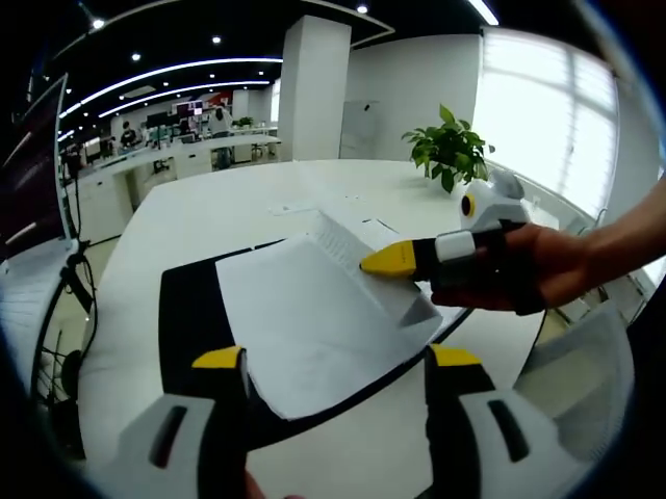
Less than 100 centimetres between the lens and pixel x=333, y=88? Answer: No.
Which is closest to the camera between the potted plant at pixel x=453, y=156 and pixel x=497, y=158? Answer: The potted plant at pixel x=453, y=156.
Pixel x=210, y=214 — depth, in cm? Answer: 50.6 centimetres.
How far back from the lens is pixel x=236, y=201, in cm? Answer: 58.6 centimetres.
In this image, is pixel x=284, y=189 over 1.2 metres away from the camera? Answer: No.
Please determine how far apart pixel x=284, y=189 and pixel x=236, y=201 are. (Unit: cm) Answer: 16.6 centimetres.
